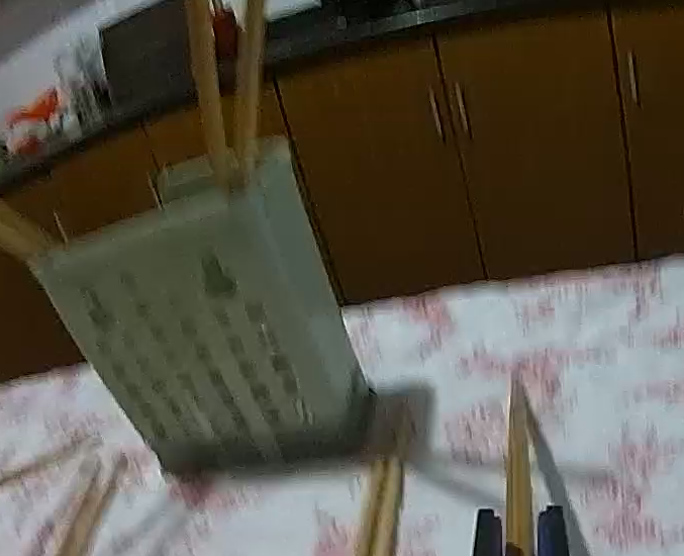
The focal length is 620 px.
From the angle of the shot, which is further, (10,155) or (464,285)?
(10,155)

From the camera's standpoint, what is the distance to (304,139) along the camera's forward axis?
1469 millimetres

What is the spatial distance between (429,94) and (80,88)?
1380mm

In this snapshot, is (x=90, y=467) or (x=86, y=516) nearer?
(x=86, y=516)

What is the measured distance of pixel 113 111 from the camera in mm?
1815

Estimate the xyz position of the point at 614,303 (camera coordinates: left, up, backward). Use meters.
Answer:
(-0.160, -0.013, -0.343)

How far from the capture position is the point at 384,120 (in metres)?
1.403

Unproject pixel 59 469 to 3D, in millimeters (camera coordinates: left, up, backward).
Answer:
(206, -120, -391)

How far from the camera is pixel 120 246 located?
10.30 inches

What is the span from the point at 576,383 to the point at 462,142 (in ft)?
3.800

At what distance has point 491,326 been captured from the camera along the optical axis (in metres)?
0.363

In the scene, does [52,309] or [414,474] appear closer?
[414,474]

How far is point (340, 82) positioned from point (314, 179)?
24.7 cm

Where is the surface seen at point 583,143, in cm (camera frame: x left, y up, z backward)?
(-52.8, 31.9, -131.4)

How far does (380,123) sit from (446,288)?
1.503ft

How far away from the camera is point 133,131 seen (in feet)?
5.108

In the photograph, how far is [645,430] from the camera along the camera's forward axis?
0.249m

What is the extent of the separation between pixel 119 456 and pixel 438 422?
21.5 cm

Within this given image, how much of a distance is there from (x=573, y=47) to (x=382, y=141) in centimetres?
47.8

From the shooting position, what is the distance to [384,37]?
1316 millimetres

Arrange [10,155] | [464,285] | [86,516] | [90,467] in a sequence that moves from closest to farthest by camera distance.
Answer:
[86,516]
[90,467]
[464,285]
[10,155]

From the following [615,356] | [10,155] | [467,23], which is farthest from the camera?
[10,155]

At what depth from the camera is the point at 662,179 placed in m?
1.299
